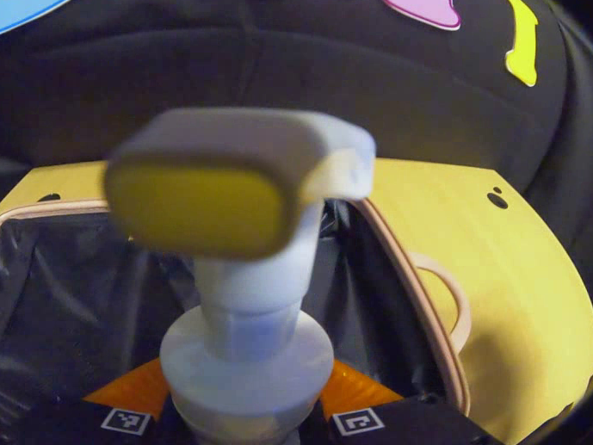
**Find the distance between the white pump bottle located at [245, 338] and the camera.**
around 6.6cm

**Which one is closer up, pixel [61, 107] or pixel [222, 415]?**
pixel [222, 415]

**From this vantage point, how far off is the pink carry handle located at [462, 309]?**
around 29.6cm

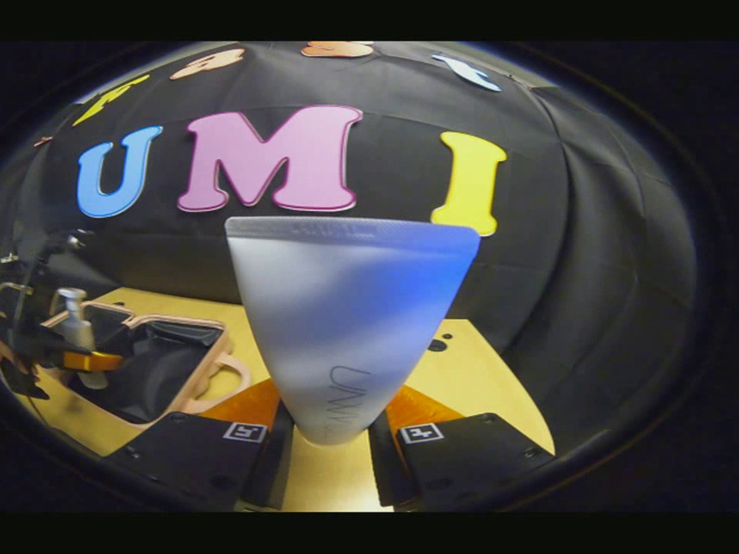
**Find the distance between the wooden table located at [489, 385] and the camera.**
around 35.4cm

**Which one is closer up, pixel [362, 256] or the suitcase located at [195, 381]?**
pixel [362, 256]

**From this vantage point, how far off is the white squeeze tube located at [346, 322]?**
around 5.4cm

